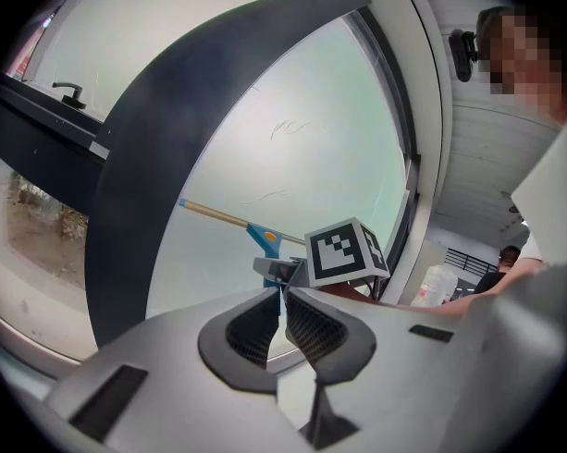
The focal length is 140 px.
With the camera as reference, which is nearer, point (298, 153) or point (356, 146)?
point (298, 153)

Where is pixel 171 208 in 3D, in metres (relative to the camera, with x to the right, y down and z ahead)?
(-0.181, -0.028, 0.189)

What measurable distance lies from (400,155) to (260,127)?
1255mm

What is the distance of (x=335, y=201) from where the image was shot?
444mm

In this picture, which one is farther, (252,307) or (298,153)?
(298,153)

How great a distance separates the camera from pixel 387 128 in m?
0.599

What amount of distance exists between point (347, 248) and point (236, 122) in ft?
0.877

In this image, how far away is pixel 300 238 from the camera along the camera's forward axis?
394mm

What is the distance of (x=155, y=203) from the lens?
16.8 cm

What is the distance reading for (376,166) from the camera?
598 mm

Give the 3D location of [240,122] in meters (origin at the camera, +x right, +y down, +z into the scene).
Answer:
(-0.077, -0.190, 0.211)

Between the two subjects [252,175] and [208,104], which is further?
[252,175]

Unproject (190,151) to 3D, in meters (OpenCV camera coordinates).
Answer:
(-0.146, -0.117, 0.177)

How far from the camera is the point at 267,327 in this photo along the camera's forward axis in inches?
3.52

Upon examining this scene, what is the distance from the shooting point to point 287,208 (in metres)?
0.333

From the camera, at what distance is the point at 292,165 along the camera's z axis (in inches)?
12.03

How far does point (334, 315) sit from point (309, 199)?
330 mm

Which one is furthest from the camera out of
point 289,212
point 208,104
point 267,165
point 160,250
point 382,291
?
point 382,291

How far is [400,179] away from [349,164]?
1024mm

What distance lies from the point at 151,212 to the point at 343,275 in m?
0.274

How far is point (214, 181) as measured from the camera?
221 millimetres

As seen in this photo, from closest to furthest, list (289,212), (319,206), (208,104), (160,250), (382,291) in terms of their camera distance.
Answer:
(208,104) → (160,250) → (289,212) → (319,206) → (382,291)

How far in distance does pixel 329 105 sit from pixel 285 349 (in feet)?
3.730
